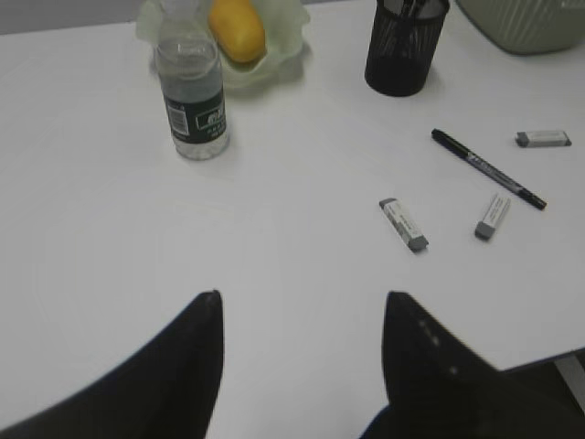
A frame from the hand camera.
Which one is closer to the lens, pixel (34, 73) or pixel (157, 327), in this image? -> Pixel (157, 327).
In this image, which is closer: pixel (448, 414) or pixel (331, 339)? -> Pixel (448, 414).
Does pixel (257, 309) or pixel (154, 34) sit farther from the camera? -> Pixel (154, 34).
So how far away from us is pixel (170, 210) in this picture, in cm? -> 43.2 cm.
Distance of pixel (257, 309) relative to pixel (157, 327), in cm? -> 8.0 cm.
